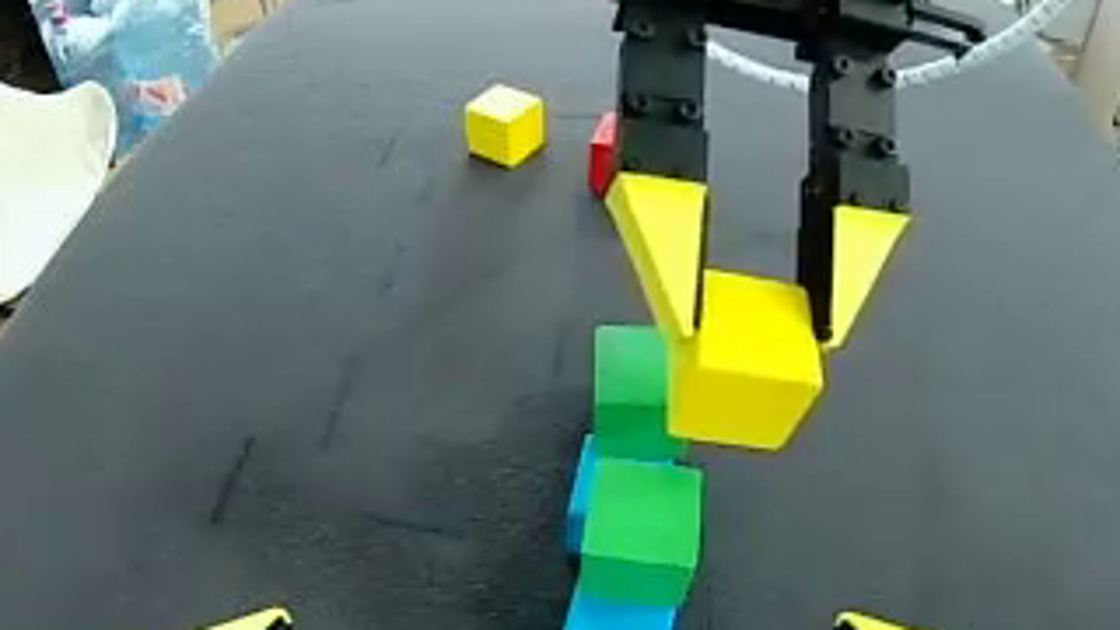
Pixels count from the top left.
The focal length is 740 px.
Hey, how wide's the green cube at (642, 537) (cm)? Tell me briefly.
2.9 cm
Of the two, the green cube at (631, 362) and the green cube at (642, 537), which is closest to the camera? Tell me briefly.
The green cube at (642, 537) is in front.
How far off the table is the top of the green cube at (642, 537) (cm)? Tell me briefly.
Its top is 5.8 cm up.
